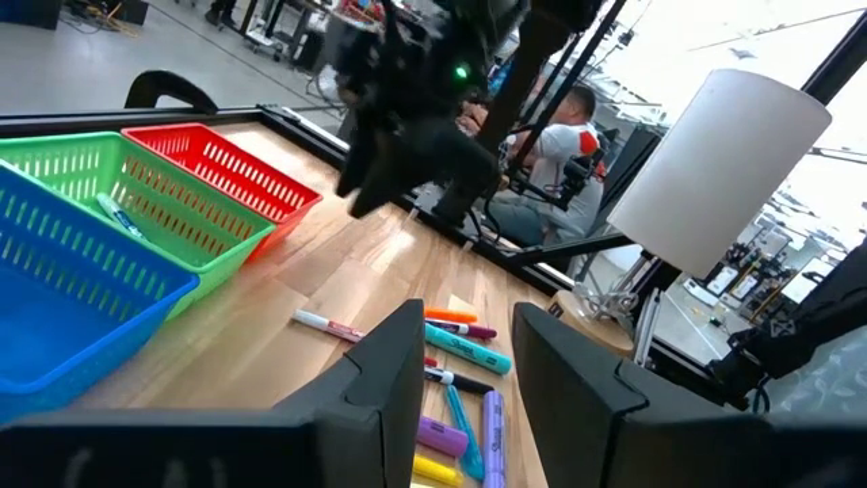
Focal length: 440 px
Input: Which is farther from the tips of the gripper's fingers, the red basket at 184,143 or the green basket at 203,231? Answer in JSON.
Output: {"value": "red basket"}
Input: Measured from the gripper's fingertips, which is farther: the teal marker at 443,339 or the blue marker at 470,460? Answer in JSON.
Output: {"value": "teal marker"}
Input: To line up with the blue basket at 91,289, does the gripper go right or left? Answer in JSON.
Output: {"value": "left"}
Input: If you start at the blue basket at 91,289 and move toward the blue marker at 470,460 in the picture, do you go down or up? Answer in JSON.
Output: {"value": "down"}
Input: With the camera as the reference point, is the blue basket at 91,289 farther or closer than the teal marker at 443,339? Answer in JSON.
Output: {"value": "closer"}
